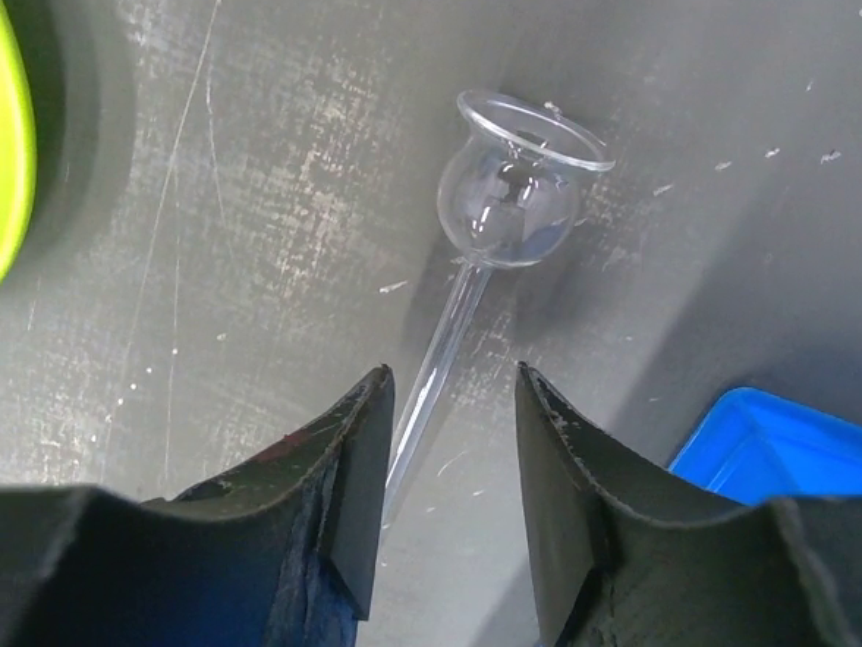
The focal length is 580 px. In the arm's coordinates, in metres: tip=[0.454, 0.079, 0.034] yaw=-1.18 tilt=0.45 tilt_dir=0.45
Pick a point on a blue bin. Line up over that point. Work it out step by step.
Blue bin: at (792, 448)
Spot straight below the gripper: (456, 348)
Offset right in the picture ≈ 0.086 m
Offset up in the picture ≈ -0.013 m
Picture right, in the arm's axes = (cos(yaw), sin(yaw)) = (cos(-1.18), sin(-1.18)) = (0.381, -0.925)
Picture up, in the arm's axes = (-sin(yaw), cos(yaw)) = (0.925, 0.381)
Move = offset right * picture right + offset up * picture up = 0.086 * (0.381, -0.925) + (-0.013) * (0.925, 0.381) = (0.021, -0.085) m
Target = tip + move = (0.454, 0.079) + (0.021, -0.085) = (0.475, -0.006) m
Distance to move = sqrt(0.021^2 + (-0.085)^2) = 0.088 m
Lined up before the move (within 0.02 m)? 0.088 >= 0.02, so no
